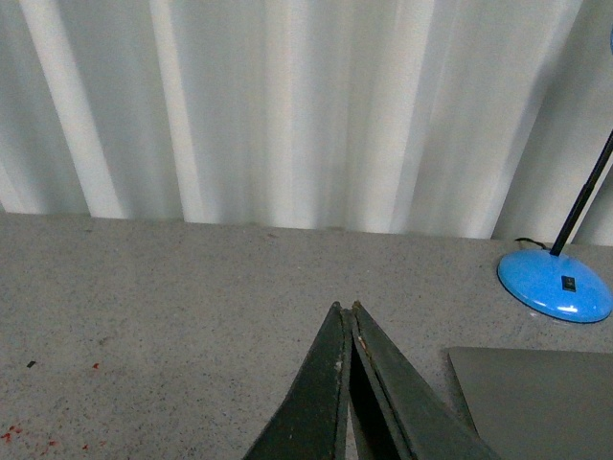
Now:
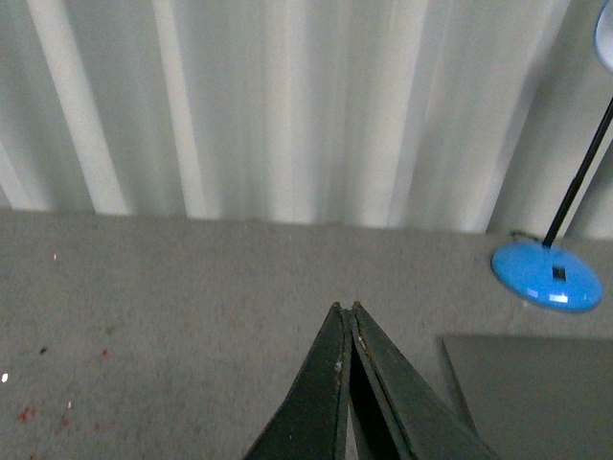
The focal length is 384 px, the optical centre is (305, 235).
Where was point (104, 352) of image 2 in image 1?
[96, 365]
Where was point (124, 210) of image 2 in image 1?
[120, 213]
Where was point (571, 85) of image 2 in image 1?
[582, 87]
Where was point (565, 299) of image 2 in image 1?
[575, 310]
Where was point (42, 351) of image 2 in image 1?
[30, 364]
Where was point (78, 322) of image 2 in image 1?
[68, 333]
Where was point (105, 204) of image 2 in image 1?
[101, 207]
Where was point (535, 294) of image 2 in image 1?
[544, 304]
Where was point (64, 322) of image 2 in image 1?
[54, 333]
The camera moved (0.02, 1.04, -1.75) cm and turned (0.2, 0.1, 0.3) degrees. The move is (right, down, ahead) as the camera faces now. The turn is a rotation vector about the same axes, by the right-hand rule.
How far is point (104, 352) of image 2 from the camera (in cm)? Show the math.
In image 1: (96, 365)
Lens distortion: small
With the camera's turn undone = (96, 365) rotated by (-0.2, -0.1, -0.3) degrees = (96, 368)
Disparity in y = 368 - 352 = 16 px
Pixels from centre = 368 - 235 = 133 px
Depth = (focal length · move down - pixels from centre · move ahead) / disparity = (384 · 1.04 - 133 · (-1.75)) / 16 = (399.36 - (-232.75)) / 16 = 632.11 / 16 = 39.5 cm
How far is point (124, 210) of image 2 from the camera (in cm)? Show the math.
In image 1: (120, 213)
Lens distortion: small
With the camera's turn undone = (120, 213) rotated by (-0.2, -0.1, -0.3) degrees = (119, 215)
Disparity in x = 119 - 124 = -5 px, too small to triangulate
Depth ≈ 62.5 cm
